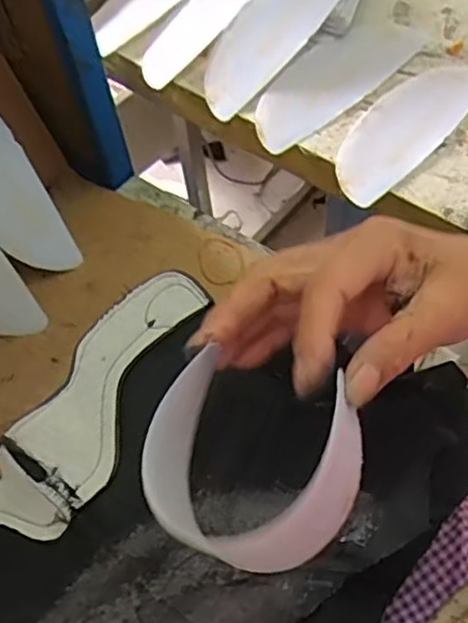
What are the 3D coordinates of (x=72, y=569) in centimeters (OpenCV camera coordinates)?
(-8.4, 13.7, 33.4)

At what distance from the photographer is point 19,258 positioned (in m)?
0.583

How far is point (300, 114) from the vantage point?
60.6cm

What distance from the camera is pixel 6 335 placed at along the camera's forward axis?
0.565m

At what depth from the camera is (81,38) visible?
22.43 inches

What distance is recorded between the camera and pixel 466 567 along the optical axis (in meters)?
0.477

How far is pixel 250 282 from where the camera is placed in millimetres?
298

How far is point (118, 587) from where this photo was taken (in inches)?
12.46

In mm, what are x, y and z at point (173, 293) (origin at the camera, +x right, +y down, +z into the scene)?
(-35, -8, 406)

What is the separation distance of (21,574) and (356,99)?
48.6 cm

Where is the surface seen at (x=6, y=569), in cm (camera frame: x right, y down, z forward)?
(-12.3, 14.2, 35.1)

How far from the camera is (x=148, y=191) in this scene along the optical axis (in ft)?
2.198

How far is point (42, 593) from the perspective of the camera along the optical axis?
329 mm
